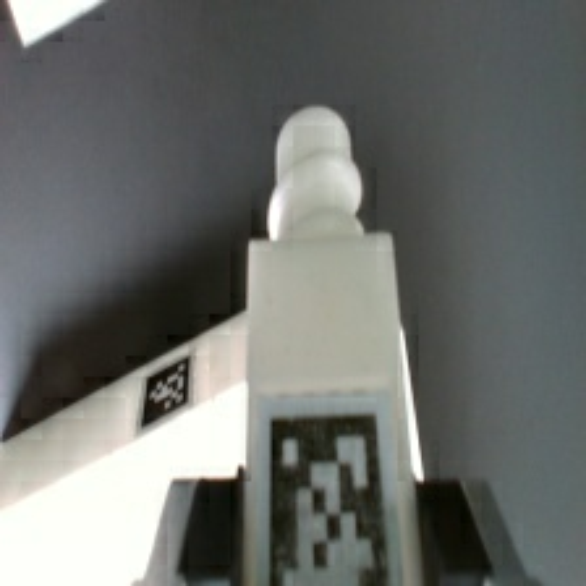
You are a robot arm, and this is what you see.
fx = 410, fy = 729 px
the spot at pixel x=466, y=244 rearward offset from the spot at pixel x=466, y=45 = 0.029 m
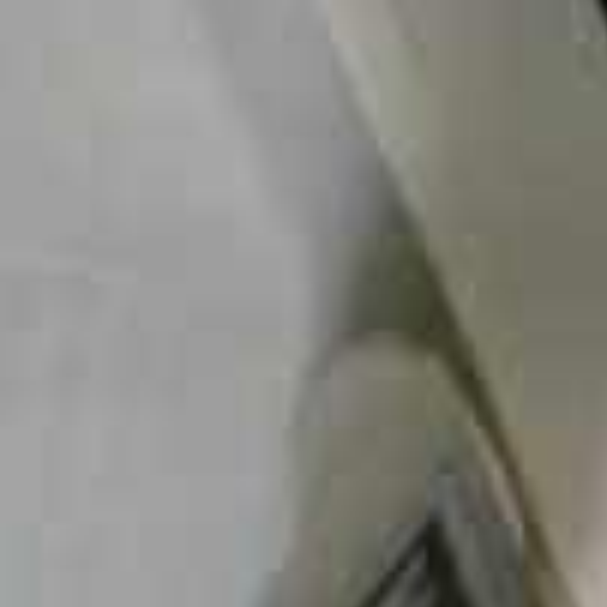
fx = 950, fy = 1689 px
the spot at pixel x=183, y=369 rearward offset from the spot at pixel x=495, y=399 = 0.023 m
